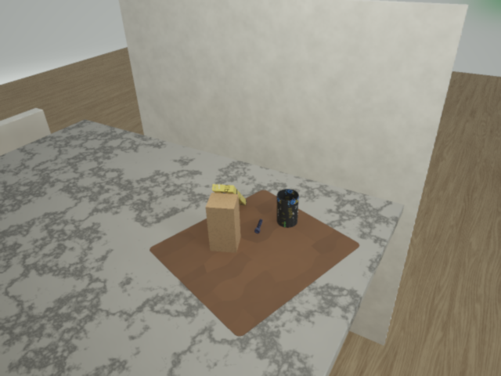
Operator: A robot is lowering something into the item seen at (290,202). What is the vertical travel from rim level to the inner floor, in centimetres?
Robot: 6.8 centimeters.
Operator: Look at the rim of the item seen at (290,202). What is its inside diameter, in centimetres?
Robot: 4.4 centimeters.
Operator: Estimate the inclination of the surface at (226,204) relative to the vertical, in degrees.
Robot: 88°.
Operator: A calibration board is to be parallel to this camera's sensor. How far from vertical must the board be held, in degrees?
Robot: 33°.
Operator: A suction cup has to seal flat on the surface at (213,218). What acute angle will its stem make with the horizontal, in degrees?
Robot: 0°.
